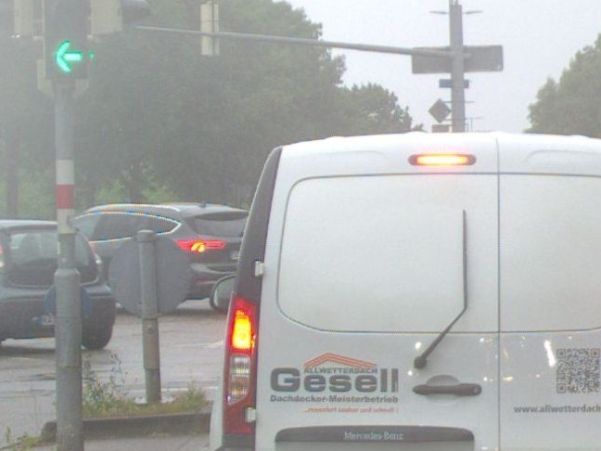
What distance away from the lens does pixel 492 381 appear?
10.6 meters

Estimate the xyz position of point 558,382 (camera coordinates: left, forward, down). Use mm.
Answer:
(-863, 10602, 523)

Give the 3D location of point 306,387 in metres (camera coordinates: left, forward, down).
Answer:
(-0.02, 10.67, 0.54)

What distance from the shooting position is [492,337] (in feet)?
34.7

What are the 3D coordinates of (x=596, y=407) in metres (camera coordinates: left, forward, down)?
(-0.99, 10.59, 0.61)

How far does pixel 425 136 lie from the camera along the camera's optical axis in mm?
10608

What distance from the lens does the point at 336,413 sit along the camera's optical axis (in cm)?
1064

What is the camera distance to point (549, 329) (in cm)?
1060

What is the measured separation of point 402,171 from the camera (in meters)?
10.7

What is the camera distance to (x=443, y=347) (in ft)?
34.7

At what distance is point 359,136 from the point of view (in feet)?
34.9

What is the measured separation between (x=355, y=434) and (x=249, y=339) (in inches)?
65.3

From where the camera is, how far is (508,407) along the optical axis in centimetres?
1048
